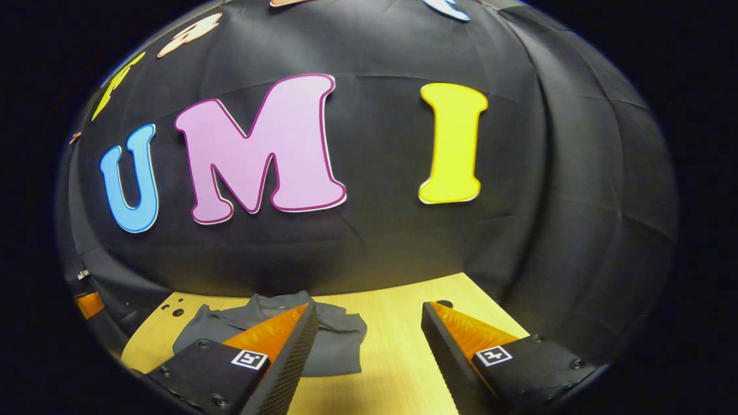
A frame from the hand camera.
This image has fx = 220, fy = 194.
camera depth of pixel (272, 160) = 36.1 cm
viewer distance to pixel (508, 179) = 45.4 cm
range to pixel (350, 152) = 38.4 cm
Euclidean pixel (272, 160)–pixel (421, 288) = 55.5 cm
